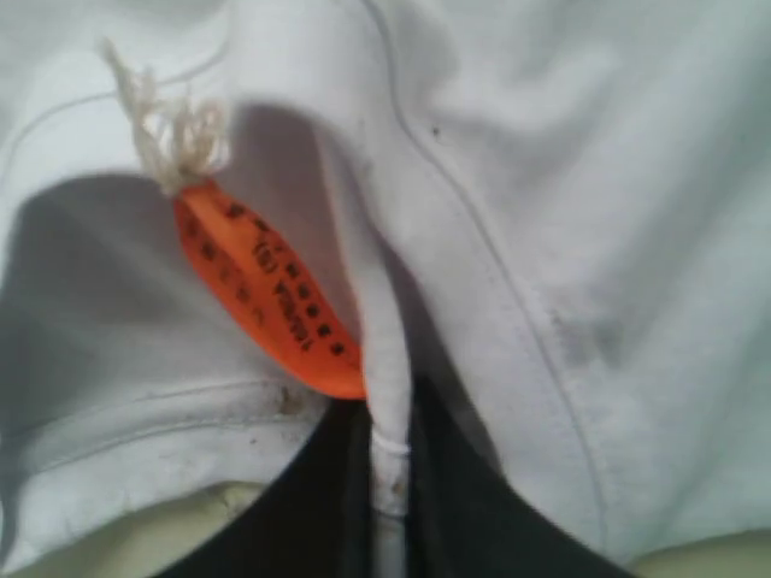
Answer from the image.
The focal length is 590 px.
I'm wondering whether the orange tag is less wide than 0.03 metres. yes
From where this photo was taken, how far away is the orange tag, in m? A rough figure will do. 0.10 metres
